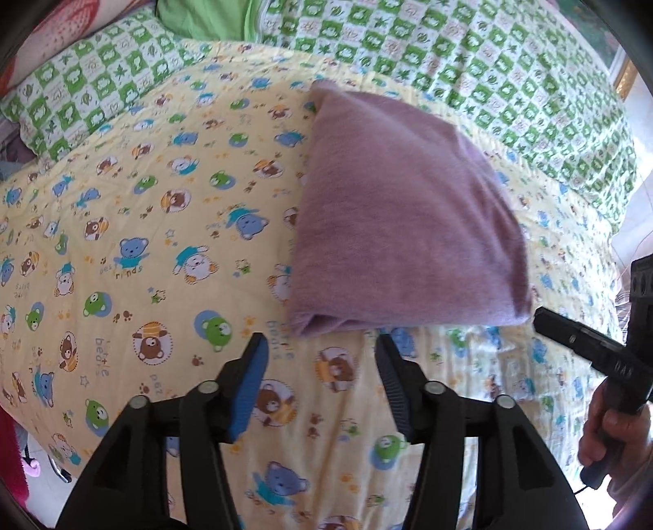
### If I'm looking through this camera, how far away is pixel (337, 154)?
8.1 inches.

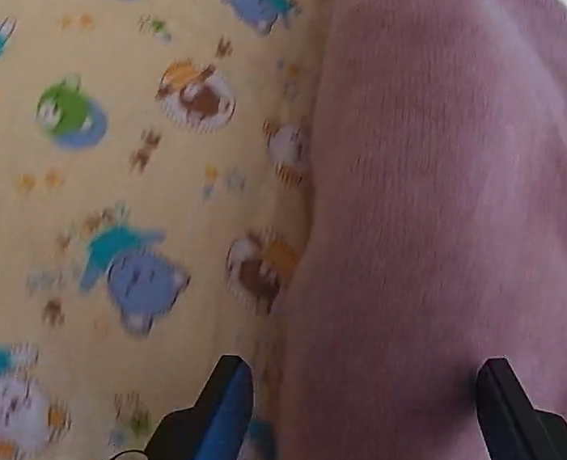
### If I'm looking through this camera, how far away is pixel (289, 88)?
9.3 inches.

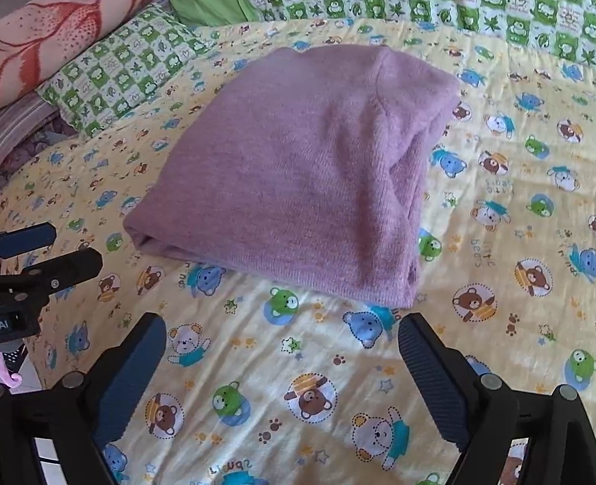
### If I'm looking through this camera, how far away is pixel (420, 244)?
8.9 inches.

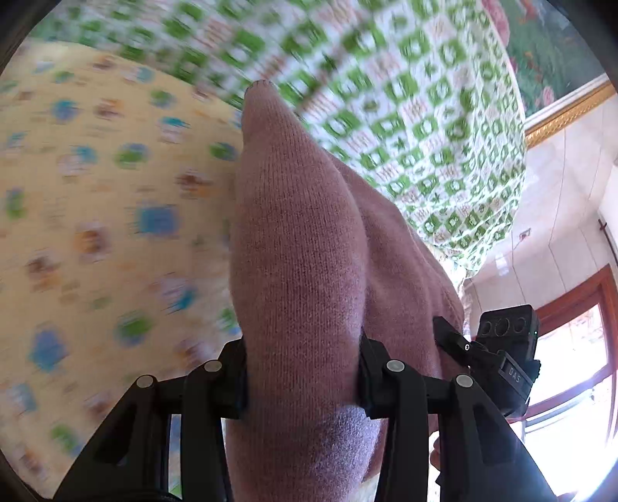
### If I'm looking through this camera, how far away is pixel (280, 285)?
3.6 inches.

